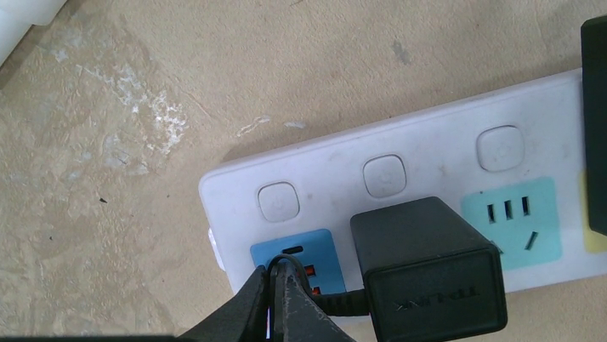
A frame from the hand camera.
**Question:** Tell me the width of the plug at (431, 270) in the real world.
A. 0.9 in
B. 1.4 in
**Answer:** B.

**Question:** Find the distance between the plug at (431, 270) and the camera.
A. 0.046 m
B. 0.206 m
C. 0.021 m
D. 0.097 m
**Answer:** D.

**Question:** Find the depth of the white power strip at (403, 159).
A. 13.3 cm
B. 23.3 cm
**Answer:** A.

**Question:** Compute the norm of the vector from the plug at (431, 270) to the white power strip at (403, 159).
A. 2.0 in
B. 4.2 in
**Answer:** A.

